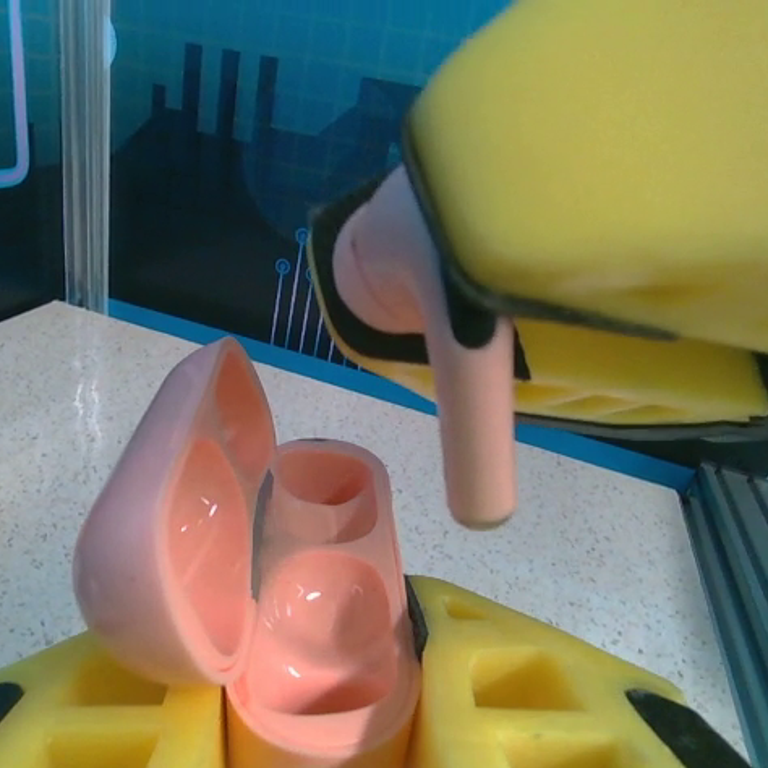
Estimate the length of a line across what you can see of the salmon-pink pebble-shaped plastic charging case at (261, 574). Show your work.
Actual size ~ 4.1 cm
Edge pixels: (129, 442), (410, 723)
Size in pixels = sqrt((410 - 129)**2 + (723 - 442)**2) = 397 px
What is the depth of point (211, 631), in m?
0.062
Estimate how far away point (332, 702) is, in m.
0.065
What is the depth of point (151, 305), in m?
0.796
